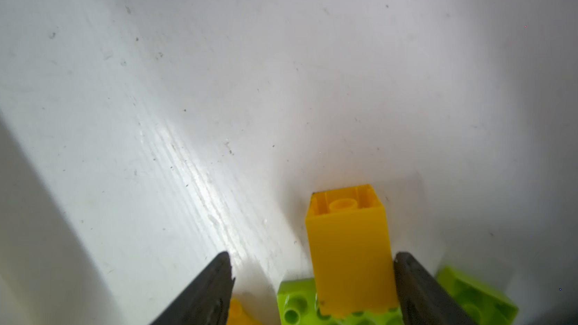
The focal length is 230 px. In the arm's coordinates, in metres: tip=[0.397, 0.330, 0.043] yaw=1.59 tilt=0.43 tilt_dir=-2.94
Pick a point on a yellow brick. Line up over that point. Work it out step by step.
Yellow brick: at (350, 249)
Where the gripper would land: (309, 259)
Gap right in the image ≈ 0.016 m
Gap up in the image ≈ 0.005 m
Image right, in the arm's axes = (cos(yaw), sin(yaw)) = (cos(1.59), sin(1.59)) = (-0.019, 1.000)
Image up, in the arm's axes = (-sin(yaw), cos(yaw)) = (-1.000, -0.019)
Move = gap right * image right + gap up * image up = 0.016 * (-0.019, 1.000) + 0.005 * (-1.000, -0.019) = (-0.005, 0.016) m
New position = tip + move = (0.397, 0.330) + (-0.005, 0.016) = (0.392, 0.346) m
Length of the move = sqrt((-0.005)^2 + 0.016^2) = 0.017 m
Lined up before the move (within 0.02 m)? 0.017 < 0.02, so yes
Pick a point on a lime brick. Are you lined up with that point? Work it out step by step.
Lime brick: at (298, 317)
Where the gripper would land: (309, 259)
Gap right in the image ≈ -0.008 m
Gap up in the image ≈ -0.040 m
Image right, in the arm's axes = (cos(yaw), sin(yaw)) = (cos(1.59), sin(1.59)) = (-0.019, 1.000)
Image up, in the arm's axes = (-sin(yaw), cos(yaw)) = (-1.000, -0.019)
Move = gap right * image right + gap up * image up = -0.008 * (-0.019, 1.000) + (-0.040) * (-1.000, -0.019) = (0.040, -0.007) m
New position = tip + move = (0.397, 0.330) + (0.040, -0.007) = (0.437, 0.323) m
Length of the move = sqrt(0.040^2 + (-0.007)^2) = 0.041 m
Lined up (within 0.02 m)? 0.041 >= 0.02, so no
